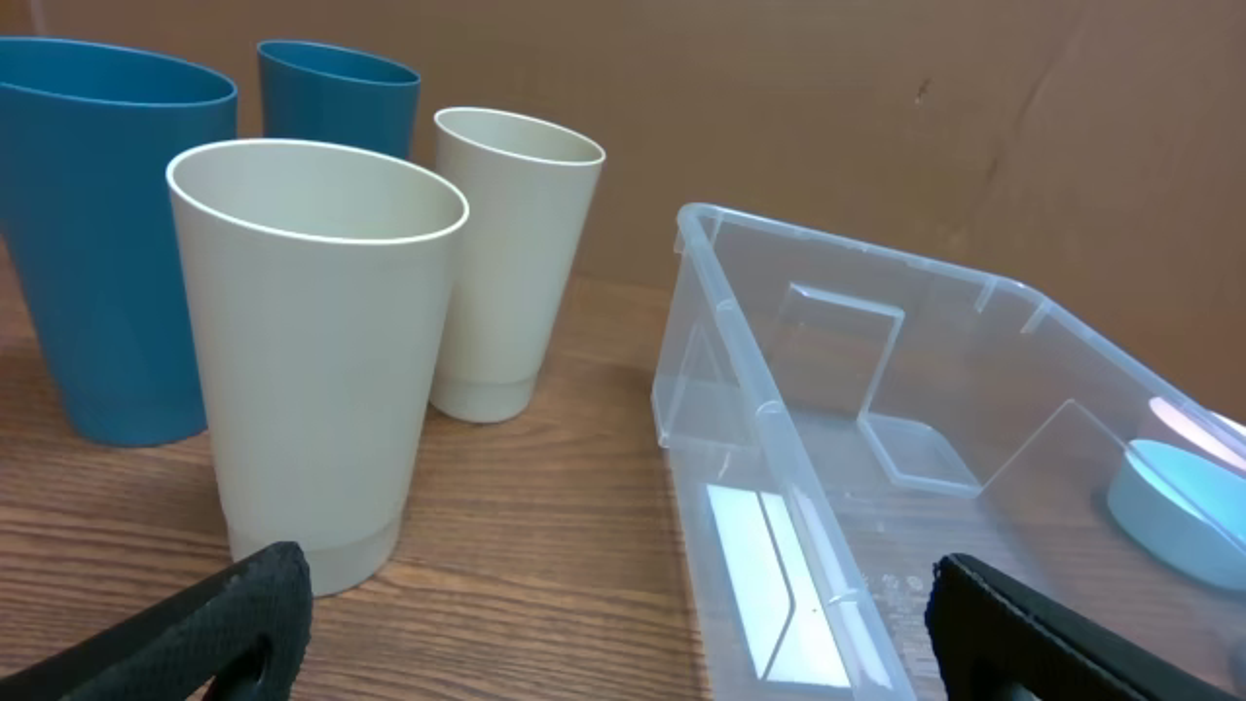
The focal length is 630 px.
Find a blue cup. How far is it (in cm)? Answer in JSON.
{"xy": [109, 108], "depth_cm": 22.1}
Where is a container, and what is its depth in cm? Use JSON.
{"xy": [902, 415], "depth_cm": 49.1}
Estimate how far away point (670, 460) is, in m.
0.39
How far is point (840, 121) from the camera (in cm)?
56.1
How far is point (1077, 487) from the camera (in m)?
0.40
